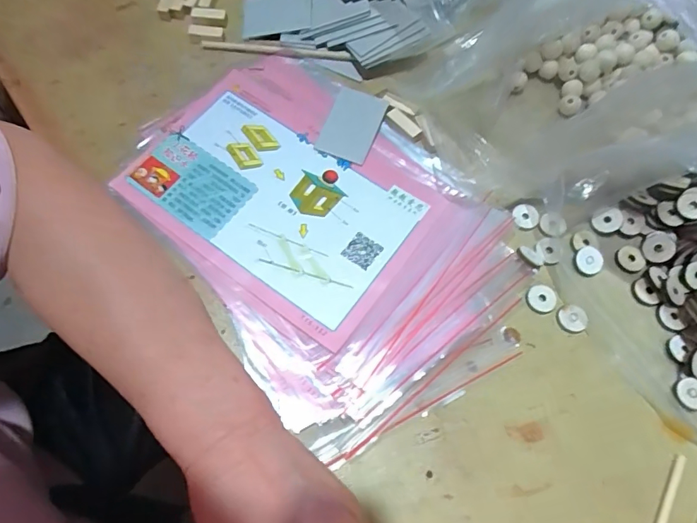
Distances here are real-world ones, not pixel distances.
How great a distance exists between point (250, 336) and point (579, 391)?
215mm

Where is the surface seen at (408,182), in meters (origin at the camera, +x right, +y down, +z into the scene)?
(0.043, -0.058, 0.347)

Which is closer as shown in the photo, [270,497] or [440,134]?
[270,497]

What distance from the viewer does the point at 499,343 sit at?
31.2cm

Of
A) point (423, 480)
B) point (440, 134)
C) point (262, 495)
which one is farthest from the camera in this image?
point (440, 134)

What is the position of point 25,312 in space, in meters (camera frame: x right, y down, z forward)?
(-0.739, 0.116, 1.030)

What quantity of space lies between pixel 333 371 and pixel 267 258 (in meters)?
0.09

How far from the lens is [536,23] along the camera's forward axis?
1.187ft

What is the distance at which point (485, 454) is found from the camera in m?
0.29

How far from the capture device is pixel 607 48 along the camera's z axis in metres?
0.39

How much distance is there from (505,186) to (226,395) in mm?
245

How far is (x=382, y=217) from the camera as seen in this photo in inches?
13.18

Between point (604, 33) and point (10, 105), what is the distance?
19.23 inches

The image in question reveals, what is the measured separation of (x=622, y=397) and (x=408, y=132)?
0.23 meters

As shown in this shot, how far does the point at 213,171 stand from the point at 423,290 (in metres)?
0.17

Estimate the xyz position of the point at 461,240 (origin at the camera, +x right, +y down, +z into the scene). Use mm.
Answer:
(78, -14, 329)

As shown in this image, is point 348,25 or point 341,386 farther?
point 348,25

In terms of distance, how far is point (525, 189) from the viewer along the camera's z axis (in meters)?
0.35

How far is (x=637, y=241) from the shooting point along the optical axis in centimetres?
34.5

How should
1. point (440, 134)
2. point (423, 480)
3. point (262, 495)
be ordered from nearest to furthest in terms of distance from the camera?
1. point (262, 495)
2. point (423, 480)
3. point (440, 134)

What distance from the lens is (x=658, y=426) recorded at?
0.30 metres

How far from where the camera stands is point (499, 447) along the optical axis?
0.951 ft

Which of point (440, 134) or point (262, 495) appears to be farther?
point (440, 134)
